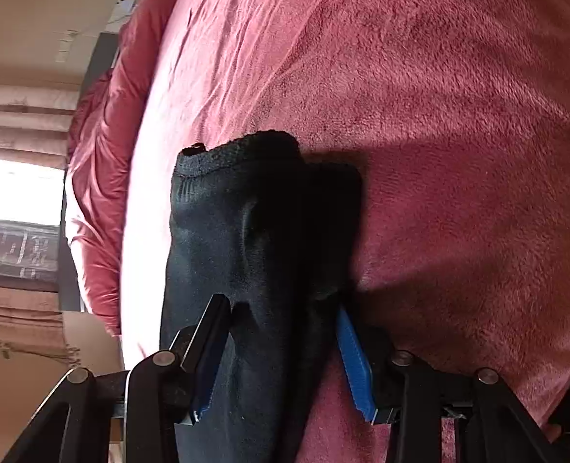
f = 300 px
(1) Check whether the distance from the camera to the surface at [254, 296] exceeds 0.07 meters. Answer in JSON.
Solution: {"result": true}
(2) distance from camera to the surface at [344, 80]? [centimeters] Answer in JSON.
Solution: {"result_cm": 11.0}
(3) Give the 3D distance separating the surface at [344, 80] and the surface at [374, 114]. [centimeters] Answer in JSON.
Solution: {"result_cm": 2.5}
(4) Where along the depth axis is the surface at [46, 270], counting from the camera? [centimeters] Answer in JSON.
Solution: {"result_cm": 162.3}
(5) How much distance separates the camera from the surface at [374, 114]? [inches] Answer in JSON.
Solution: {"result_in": 3.8}
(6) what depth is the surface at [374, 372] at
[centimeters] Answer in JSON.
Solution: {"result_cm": 7.2}
